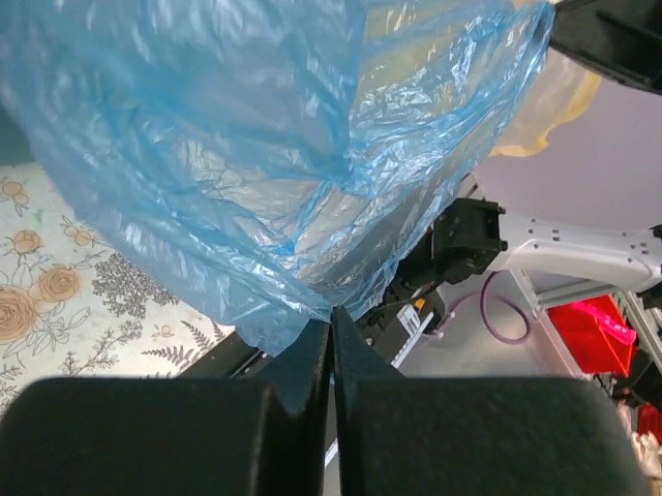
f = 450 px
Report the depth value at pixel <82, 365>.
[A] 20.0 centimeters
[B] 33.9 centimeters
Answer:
[B]
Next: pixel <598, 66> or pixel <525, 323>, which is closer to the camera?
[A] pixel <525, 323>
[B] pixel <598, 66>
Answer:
[B]
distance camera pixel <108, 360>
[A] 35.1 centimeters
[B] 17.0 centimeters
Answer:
[A]
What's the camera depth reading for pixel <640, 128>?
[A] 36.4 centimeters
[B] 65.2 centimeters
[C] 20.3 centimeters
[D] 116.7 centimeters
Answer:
[B]
